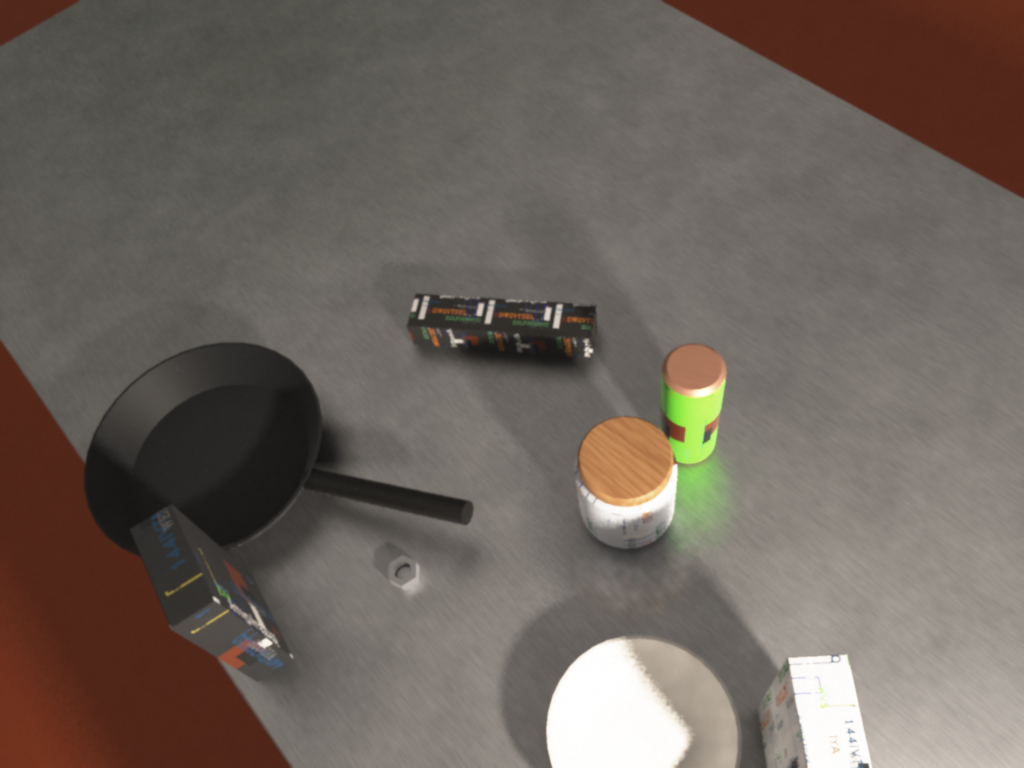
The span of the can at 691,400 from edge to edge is 5 centimeters.
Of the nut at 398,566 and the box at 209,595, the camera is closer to the box.
